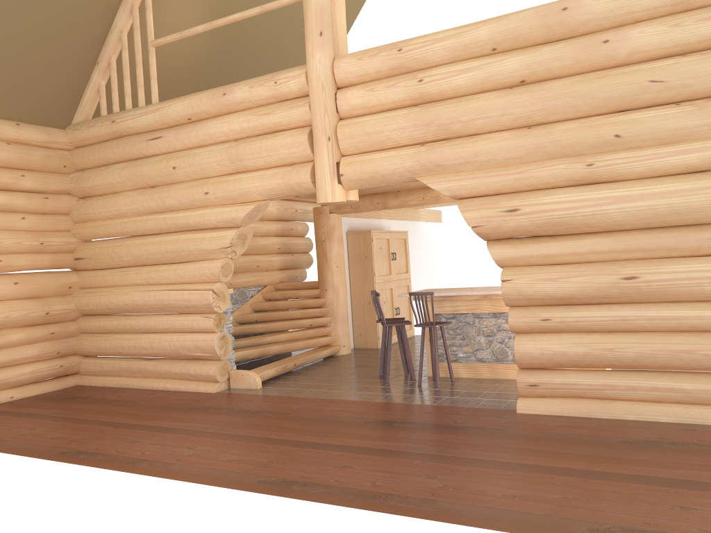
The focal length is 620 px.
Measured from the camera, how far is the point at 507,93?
6.91 metres

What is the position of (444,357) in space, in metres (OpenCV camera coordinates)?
(1.33, 1.35, 9.19)

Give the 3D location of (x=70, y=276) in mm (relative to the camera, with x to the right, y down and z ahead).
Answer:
(-4903, 173, 10591)

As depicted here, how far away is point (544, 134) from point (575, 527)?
4.18 meters

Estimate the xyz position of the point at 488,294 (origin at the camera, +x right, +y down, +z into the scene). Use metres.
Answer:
(1.89, 0.40, 8.73)

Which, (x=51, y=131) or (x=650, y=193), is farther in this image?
(x=51, y=131)

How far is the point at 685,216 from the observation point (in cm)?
609

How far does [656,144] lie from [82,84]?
8833mm

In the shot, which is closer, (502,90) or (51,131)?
(502,90)

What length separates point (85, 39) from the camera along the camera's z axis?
32.3 feet

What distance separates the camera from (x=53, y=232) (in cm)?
1035

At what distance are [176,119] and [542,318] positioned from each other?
6.16m

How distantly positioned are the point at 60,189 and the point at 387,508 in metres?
8.45

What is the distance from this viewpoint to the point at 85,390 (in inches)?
394

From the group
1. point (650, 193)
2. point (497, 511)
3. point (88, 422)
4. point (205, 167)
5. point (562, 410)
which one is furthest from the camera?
point (205, 167)

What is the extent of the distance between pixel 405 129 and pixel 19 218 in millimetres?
6440

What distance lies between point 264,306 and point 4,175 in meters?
4.90

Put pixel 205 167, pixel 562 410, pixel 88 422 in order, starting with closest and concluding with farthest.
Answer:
pixel 562 410 → pixel 88 422 → pixel 205 167

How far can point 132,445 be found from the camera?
6.58 metres

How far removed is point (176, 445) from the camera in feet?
21.3

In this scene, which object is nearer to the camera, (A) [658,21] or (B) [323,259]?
(A) [658,21]

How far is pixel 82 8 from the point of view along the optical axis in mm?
9507

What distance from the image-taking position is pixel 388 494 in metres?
4.76
